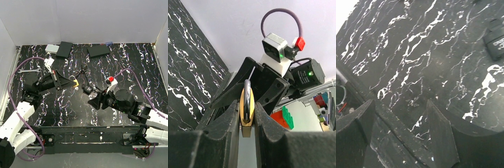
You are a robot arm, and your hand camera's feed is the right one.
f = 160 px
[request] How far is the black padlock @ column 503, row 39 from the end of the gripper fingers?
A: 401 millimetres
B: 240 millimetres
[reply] B
